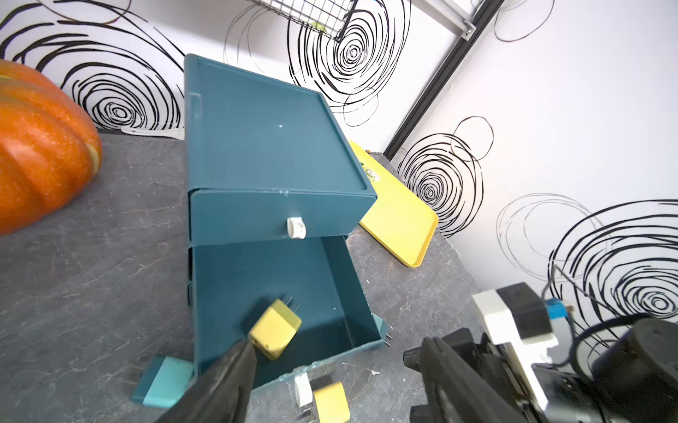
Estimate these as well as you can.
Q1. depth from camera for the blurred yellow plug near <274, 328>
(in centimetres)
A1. 25.7

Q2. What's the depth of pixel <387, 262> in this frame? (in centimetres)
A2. 53.7

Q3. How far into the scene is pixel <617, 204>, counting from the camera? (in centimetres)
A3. 46.9

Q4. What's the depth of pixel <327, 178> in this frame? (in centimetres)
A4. 25.8

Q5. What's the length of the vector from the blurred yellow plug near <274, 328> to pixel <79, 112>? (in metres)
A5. 0.353

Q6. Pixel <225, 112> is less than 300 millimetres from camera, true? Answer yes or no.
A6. yes

